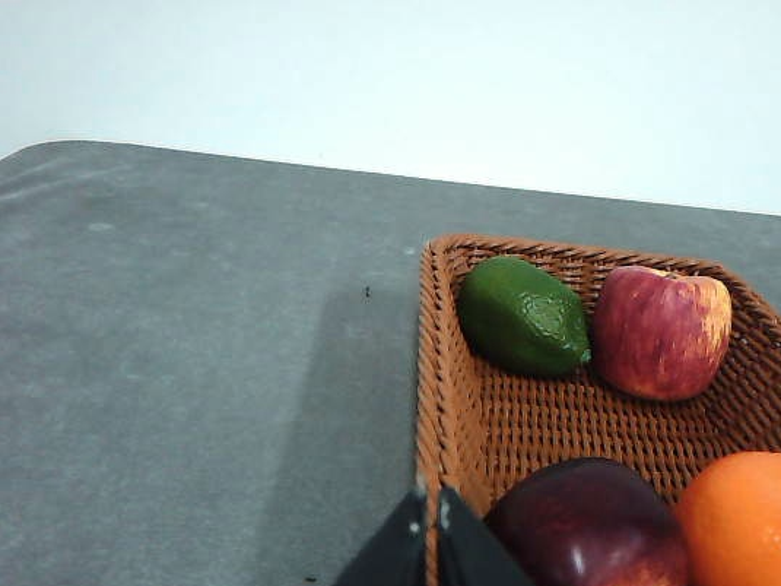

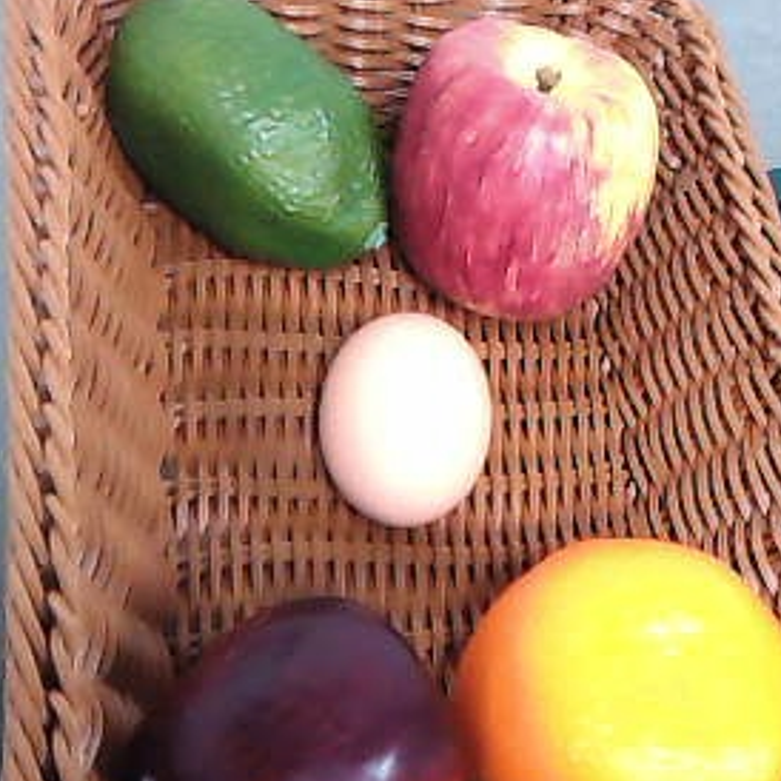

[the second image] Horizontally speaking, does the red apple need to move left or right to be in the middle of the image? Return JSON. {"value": "left"}
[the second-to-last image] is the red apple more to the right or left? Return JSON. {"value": "right"}
